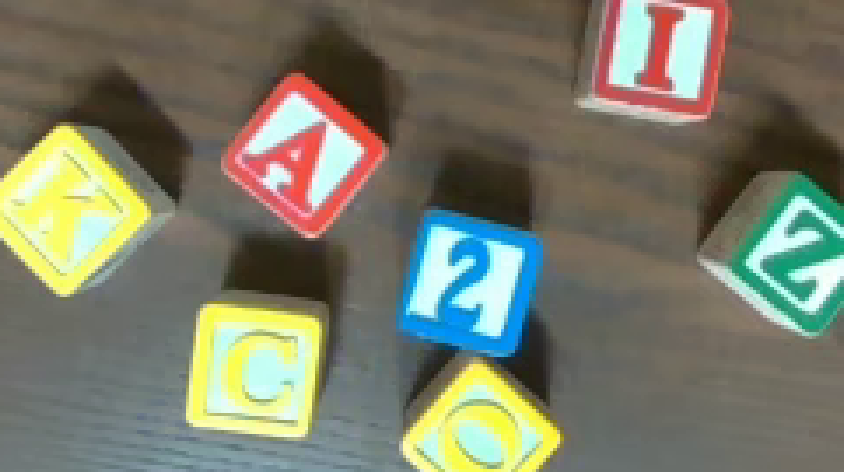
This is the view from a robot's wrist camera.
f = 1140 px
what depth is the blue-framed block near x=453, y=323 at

Around 10.8 in

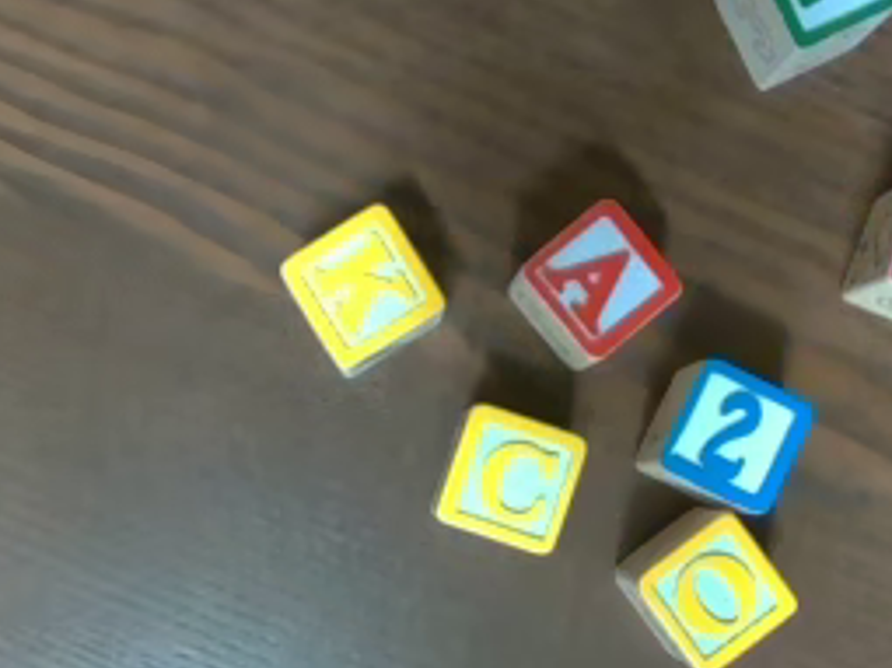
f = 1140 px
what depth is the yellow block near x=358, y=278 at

Around 10.7 in

